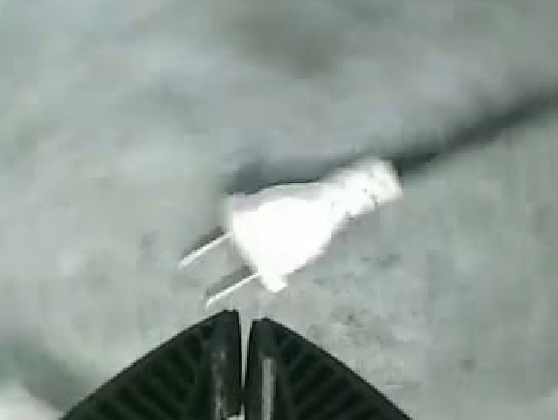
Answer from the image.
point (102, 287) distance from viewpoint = 19 centimetres
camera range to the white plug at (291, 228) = 17 centimetres
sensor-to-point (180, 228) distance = 18 centimetres
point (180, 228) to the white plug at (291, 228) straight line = 3 centimetres
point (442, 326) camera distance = 19 centimetres
